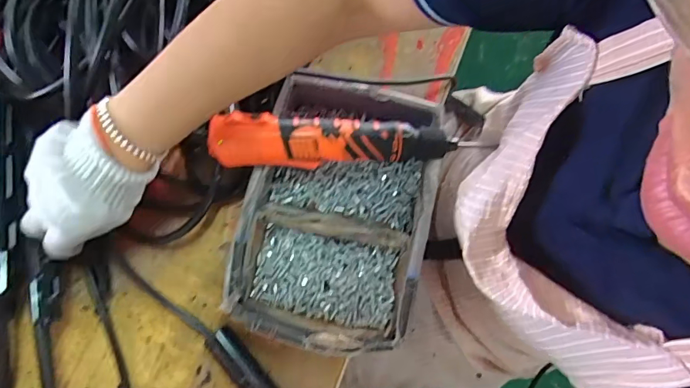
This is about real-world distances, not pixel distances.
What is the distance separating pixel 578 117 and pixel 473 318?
32.7 cm

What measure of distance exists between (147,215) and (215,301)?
113mm

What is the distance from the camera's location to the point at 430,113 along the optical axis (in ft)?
1.495

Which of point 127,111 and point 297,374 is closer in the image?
point 127,111

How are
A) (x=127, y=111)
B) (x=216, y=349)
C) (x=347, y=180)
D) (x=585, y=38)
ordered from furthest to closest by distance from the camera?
(x=347, y=180) > (x=216, y=349) > (x=127, y=111) > (x=585, y=38)

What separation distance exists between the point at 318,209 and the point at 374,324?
0.131m

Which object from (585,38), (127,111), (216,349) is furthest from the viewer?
(216,349)

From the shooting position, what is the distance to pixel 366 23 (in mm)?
308

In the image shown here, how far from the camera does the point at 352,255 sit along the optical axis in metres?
0.443

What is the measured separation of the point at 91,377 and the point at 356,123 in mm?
358

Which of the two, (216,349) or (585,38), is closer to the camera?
(585,38)

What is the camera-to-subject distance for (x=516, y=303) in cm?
28.8

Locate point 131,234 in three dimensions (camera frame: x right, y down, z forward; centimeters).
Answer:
(-22.1, 4.2, 45.0)

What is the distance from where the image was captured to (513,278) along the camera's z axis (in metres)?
0.298

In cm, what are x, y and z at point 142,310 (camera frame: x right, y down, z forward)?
(-20.9, 12.0, 44.9)

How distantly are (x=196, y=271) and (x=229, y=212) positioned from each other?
7.1cm

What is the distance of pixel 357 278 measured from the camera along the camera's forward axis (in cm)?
43.8

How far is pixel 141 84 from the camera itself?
310 millimetres

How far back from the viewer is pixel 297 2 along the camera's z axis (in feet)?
0.939

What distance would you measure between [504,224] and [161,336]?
0.350 meters

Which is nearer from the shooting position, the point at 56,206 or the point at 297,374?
the point at 56,206

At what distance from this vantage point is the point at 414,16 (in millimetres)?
303

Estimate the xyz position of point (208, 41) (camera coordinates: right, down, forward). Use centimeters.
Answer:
(-9.5, -10.6, 30.3)
